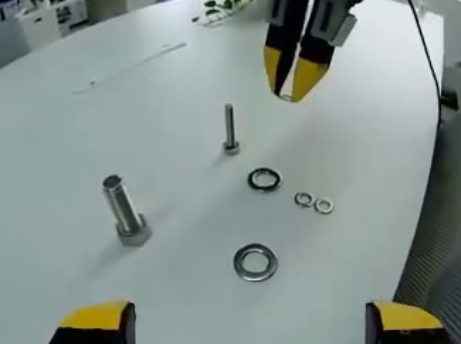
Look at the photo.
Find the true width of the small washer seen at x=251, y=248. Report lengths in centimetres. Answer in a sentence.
Edge to edge, the small washer seen at x=251, y=248 spans 3.7 centimetres.
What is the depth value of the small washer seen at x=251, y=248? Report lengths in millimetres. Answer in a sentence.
Relative to the camera, the small washer seen at x=251, y=248 sits at a depth of 254 millimetres.
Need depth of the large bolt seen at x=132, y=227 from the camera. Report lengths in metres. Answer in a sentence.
The depth of the large bolt seen at x=132, y=227 is 0.248 metres.
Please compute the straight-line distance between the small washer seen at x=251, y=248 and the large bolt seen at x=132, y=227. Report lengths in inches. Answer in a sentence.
A string stretched from the small washer seen at x=251, y=248 to the large bolt seen at x=132, y=227 would measure 4.2 inches.
